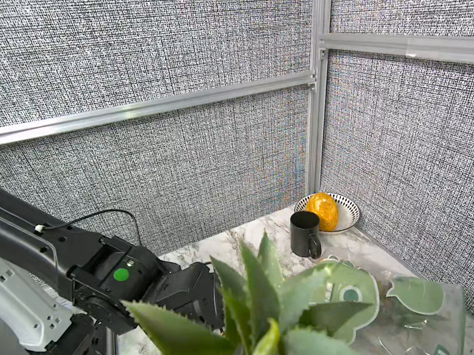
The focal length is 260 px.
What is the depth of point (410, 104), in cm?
60.3
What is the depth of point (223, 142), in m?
0.797
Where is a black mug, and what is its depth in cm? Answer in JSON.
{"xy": [304, 220], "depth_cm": 75.0}
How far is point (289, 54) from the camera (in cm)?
76.2
